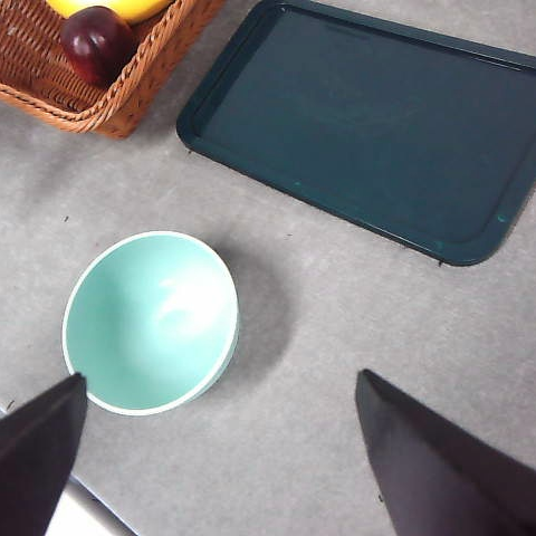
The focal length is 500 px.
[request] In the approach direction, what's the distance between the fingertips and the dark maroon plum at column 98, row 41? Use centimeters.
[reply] About 34.8 cm.
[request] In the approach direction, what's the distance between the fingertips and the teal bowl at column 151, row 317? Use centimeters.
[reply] About 23.3 cm.
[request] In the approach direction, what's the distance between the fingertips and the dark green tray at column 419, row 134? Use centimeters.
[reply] About 27.0 cm.
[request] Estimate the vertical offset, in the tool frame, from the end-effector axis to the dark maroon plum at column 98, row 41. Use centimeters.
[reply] 9.4 cm up.
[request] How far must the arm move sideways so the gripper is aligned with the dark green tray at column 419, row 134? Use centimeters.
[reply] 14.2 cm right.
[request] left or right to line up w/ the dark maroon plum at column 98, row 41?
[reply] Left.
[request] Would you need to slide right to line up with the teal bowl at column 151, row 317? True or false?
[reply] False.
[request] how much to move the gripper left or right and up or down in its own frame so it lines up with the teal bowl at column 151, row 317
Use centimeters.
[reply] 5.3 cm left, 10.0 cm down.
